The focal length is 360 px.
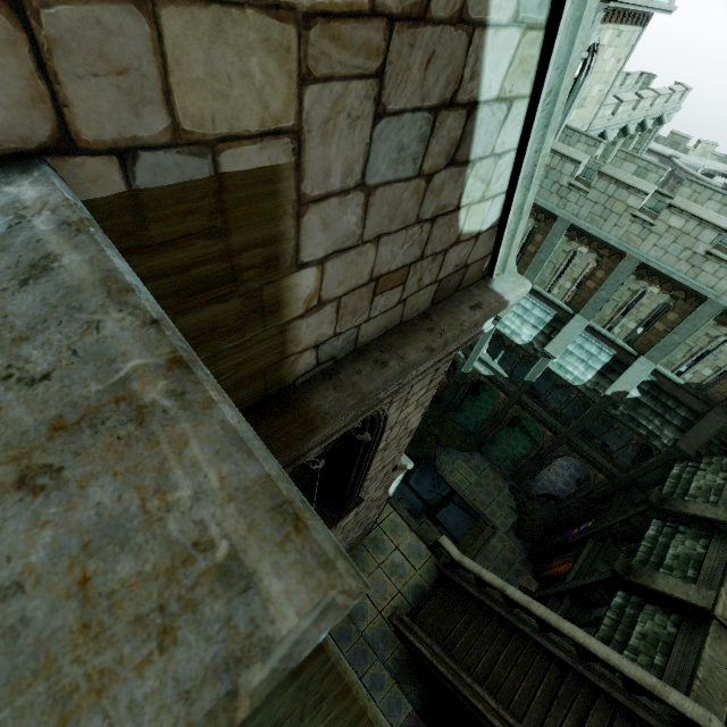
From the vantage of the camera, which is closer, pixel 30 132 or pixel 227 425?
pixel 227 425

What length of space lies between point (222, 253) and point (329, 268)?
0.68m

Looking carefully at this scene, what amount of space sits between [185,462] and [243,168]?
1.22 meters

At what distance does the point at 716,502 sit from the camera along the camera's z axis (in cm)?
1319

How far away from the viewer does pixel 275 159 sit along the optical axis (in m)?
1.41

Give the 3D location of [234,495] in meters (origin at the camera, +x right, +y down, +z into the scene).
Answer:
(-0.17, 0.18, 0.49)

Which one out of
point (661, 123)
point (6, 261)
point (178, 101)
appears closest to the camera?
point (6, 261)

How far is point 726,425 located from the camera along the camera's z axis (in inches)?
577

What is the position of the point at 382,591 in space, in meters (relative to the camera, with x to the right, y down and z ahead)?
(0.68, 8.21, 13.10)

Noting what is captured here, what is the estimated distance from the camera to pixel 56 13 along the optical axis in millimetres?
820

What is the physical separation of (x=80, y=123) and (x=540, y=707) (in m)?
14.2

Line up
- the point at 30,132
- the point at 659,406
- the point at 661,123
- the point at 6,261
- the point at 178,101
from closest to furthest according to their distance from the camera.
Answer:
the point at 6,261 → the point at 30,132 → the point at 178,101 → the point at 659,406 → the point at 661,123

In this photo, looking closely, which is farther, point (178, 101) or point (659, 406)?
point (659, 406)

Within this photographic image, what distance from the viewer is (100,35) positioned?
89 centimetres

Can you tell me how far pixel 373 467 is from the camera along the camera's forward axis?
262 inches

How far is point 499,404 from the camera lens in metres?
22.2

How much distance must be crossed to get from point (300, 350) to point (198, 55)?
1567mm

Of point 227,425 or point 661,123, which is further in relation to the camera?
point 661,123

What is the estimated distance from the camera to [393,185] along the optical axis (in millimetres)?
1967

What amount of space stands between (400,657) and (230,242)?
48.3ft

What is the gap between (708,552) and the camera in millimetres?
11789

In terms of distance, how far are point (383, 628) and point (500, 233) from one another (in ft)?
45.1

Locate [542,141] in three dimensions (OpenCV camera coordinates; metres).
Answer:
(1.26, -1.56, 2.55)
